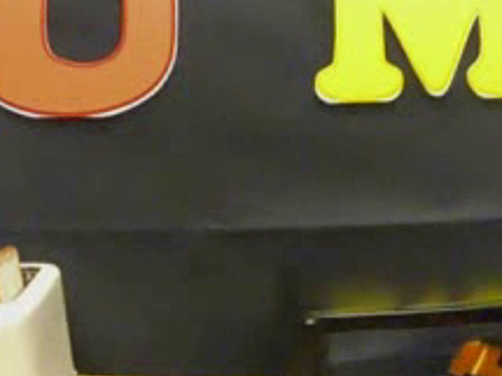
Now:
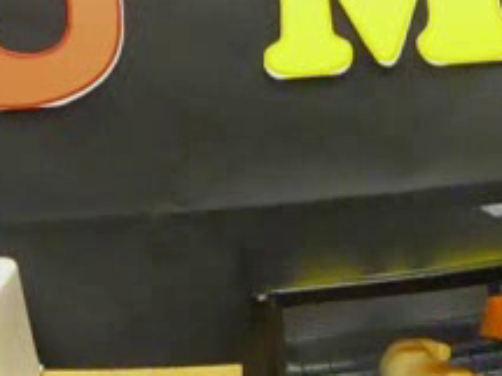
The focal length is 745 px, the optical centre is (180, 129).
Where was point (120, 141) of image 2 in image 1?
[168, 155]
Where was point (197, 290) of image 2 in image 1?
[238, 307]
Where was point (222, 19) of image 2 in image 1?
[277, 40]
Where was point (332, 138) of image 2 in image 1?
[380, 165]
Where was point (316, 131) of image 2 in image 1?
[364, 157]
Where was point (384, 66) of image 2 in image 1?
[433, 96]
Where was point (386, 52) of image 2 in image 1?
[436, 82]
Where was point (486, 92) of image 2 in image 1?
out of view
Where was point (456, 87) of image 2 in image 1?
out of view
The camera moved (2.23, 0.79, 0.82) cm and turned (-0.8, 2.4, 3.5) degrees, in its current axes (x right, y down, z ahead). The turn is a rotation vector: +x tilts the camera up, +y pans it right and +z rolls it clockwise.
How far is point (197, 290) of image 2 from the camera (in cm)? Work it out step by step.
In image 1: (238, 307)
Lens distortion: too large to triangulate
Estimated depth ≈ 88.5 cm
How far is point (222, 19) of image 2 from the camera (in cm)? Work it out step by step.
In image 1: (277, 40)
Lens distortion: too large to triangulate
Estimated depth ≈ 88.8 cm
